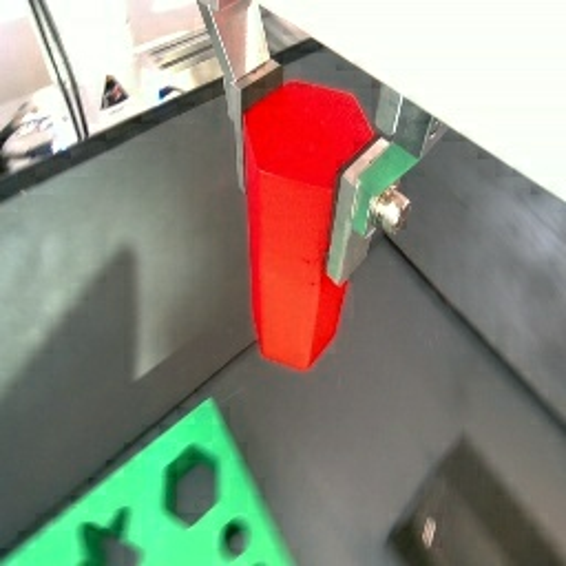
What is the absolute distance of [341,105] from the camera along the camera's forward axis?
13.5 centimetres

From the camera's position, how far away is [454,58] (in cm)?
6.6

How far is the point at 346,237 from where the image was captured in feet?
0.360

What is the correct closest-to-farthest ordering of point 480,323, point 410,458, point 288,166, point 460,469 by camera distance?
point 288,166, point 460,469, point 410,458, point 480,323

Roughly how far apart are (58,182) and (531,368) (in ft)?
1.723

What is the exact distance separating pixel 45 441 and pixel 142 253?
0.158m

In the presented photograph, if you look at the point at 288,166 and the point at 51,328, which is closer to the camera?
the point at 288,166

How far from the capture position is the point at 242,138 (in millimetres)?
138

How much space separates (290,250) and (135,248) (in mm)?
261

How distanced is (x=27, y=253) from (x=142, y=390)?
0.142 metres

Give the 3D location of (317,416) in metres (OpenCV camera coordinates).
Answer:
(0.046, 0.110, 0.387)

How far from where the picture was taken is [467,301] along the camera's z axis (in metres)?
0.442

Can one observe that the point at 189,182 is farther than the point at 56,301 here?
Yes

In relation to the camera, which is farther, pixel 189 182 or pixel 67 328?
pixel 189 182

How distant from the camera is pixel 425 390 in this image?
0.407 m

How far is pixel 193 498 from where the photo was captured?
0.341 metres

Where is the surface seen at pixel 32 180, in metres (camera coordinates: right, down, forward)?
(-0.218, -0.070, 0.305)

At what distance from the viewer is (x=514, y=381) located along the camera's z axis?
41.6 cm

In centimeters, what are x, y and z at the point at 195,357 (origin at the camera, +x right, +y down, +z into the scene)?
(-8.9, 5.9, 38.3)

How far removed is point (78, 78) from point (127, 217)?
0.195m

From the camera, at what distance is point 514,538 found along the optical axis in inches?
12.59

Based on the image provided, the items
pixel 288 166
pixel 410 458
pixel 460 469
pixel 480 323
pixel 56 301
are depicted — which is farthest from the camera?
pixel 480 323

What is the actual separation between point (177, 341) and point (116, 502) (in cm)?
12.7
